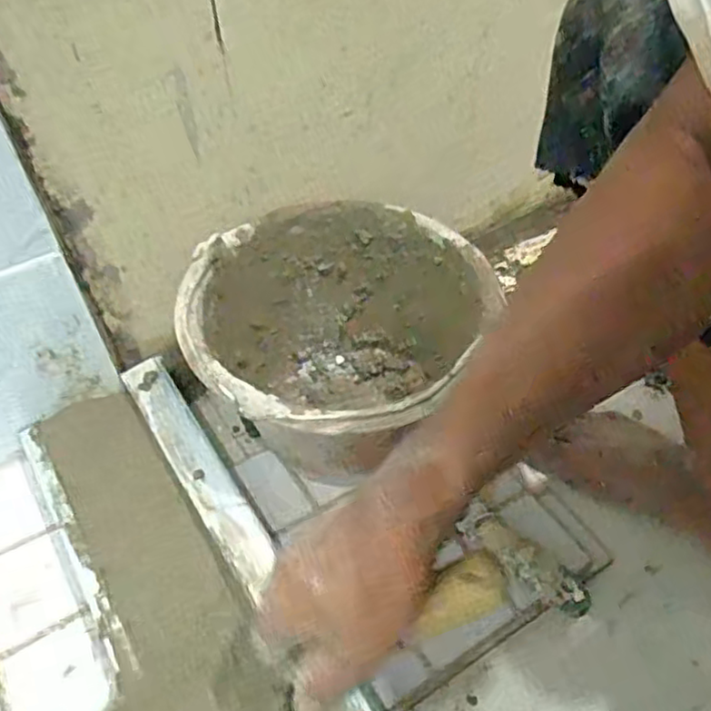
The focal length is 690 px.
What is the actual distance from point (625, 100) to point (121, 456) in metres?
0.477

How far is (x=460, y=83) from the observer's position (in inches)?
26.15

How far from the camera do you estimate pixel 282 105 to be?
584 mm

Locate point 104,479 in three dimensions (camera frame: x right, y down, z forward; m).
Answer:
(-0.206, 0.103, 0.582)

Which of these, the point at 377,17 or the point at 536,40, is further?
the point at 536,40

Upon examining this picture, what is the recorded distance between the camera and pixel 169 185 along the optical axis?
57.2 centimetres

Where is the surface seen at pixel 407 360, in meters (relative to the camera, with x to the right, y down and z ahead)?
(0.053, 0.006, 0.695)

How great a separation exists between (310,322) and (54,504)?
0.898 ft

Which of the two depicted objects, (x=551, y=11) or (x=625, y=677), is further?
(x=551, y=11)

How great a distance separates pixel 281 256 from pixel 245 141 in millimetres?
102

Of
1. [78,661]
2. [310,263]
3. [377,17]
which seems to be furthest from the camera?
[310,263]

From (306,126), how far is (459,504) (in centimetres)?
39.0

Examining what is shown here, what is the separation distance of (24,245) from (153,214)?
0.103 metres

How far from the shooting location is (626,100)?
1.437 feet

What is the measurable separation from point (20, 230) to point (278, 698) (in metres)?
0.365

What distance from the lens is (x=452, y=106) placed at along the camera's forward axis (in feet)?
2.228

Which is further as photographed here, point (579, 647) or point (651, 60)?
point (579, 647)

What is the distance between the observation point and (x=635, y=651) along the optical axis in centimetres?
54.1

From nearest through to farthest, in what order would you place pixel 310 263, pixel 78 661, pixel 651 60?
pixel 651 60
pixel 78 661
pixel 310 263

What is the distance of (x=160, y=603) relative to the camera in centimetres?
50.6

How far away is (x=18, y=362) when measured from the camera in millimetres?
574

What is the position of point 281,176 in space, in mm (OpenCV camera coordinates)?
(-64, -158, 624)

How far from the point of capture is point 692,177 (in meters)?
0.319
